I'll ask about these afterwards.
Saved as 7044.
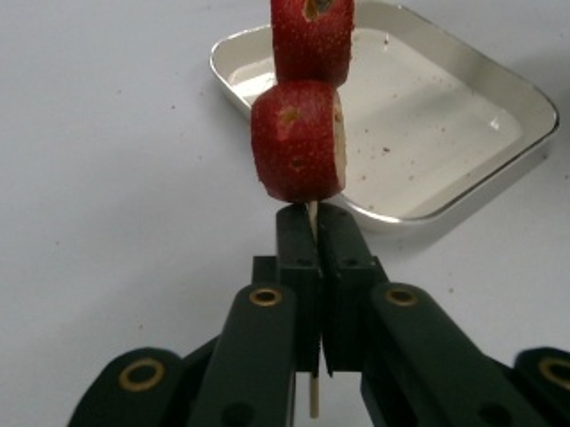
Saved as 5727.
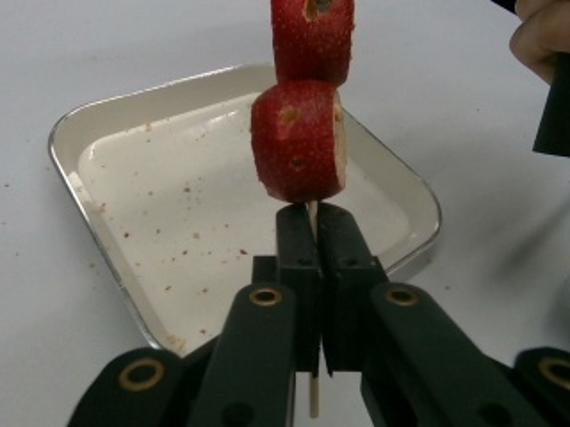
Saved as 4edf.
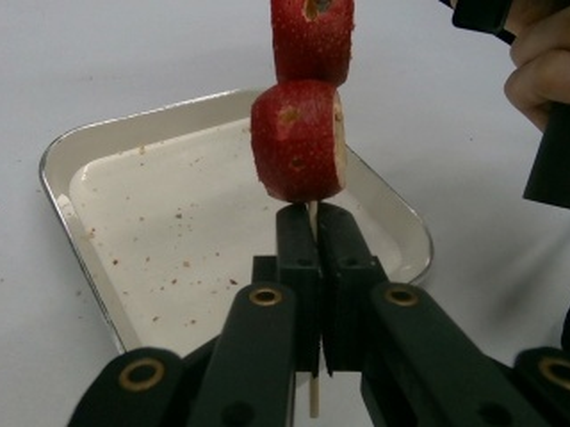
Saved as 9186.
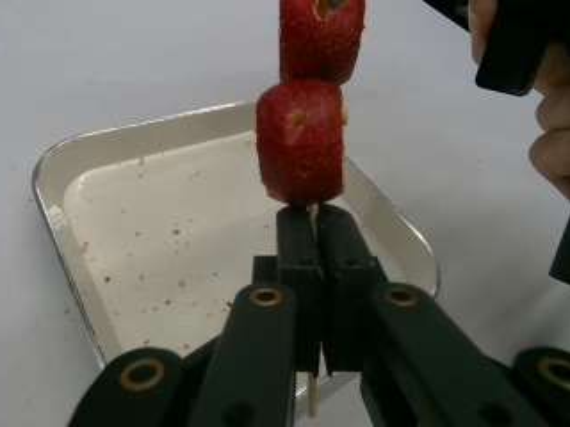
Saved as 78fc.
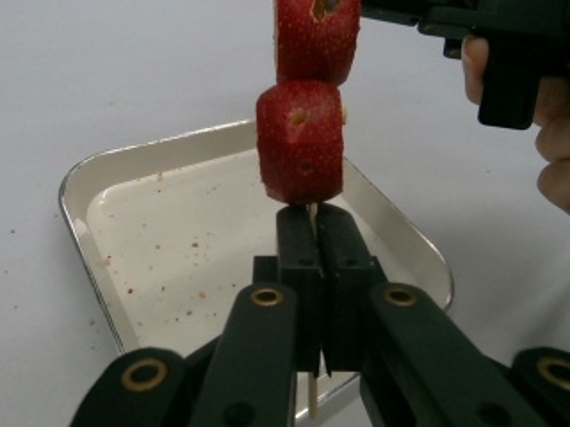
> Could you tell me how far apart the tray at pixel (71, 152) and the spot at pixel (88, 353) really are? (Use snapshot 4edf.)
9.9 cm
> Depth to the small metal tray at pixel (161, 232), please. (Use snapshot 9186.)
17.7 cm
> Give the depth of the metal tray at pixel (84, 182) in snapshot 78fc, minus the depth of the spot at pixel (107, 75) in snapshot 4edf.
-6.4 cm
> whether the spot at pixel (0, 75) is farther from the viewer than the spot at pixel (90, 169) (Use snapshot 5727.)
yes
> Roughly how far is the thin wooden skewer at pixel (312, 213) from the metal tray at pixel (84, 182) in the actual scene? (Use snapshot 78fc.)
13.5 cm
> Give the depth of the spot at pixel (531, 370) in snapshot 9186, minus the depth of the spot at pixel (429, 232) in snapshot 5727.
-12.8 cm
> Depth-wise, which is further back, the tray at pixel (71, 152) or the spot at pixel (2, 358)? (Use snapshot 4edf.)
the tray at pixel (71, 152)
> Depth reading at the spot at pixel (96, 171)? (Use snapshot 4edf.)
19.4 cm
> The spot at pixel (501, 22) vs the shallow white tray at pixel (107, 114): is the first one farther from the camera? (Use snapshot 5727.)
yes
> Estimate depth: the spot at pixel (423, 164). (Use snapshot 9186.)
26.7 cm
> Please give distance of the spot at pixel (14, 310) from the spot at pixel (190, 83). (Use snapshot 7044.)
14.6 cm
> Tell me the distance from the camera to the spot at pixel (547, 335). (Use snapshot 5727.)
18.1 cm
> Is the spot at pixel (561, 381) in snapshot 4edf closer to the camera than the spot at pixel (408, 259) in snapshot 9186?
yes
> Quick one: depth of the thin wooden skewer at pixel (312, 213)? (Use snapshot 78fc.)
9.8 cm
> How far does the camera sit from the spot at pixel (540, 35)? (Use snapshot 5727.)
12.9 cm
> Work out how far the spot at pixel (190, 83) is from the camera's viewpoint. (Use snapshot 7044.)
22.0 cm
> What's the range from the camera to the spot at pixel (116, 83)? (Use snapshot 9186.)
24.3 cm
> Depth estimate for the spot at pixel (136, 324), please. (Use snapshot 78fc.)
15.3 cm
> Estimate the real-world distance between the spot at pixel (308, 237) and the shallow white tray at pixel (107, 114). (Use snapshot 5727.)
16.0 cm
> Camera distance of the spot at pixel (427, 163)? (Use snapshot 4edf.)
26.3 cm
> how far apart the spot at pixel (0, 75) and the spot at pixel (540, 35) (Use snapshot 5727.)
26.6 cm
